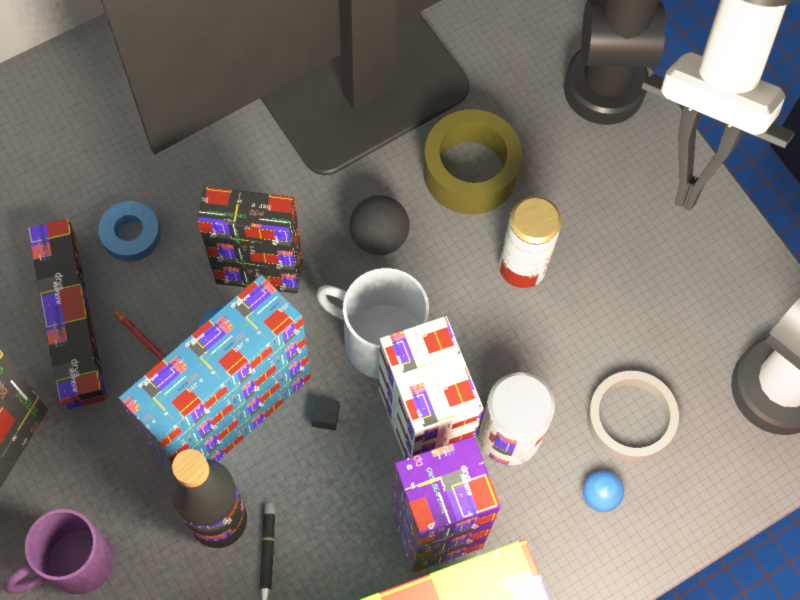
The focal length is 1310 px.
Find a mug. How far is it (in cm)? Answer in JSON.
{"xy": [376, 312], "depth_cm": 144.2}
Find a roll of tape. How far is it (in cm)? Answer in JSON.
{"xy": [125, 216], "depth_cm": 146.4}
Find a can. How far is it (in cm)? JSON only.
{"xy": [529, 241], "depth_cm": 133.9}
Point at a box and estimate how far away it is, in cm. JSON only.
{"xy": [222, 377], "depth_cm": 121.0}
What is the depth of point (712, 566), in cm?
221.5
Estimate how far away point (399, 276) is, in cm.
136.1
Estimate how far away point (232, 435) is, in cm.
135.2
